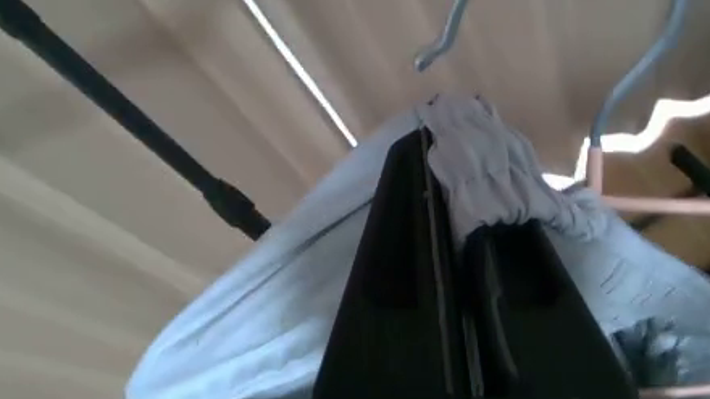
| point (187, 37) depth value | 0.70 meters |
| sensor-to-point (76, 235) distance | 0.89 meters |
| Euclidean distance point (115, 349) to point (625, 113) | 1.21 meters |
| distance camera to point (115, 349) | 1.18 meters |
